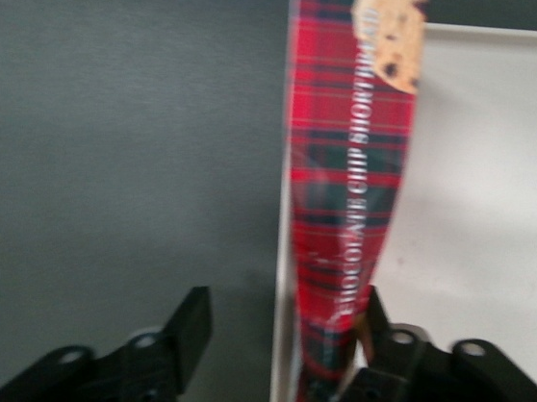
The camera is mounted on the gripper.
What's the sideways correction so the jaws line up with the tray at x=498, y=229 in centimeters? -> right 12.0
Is the red cookie box at x=353, y=162 left or right of the gripper, and by how much in centimeters? -> right 2.6
End effector frame, image vertical: up or down toward the tray at x=498, y=229? -> up
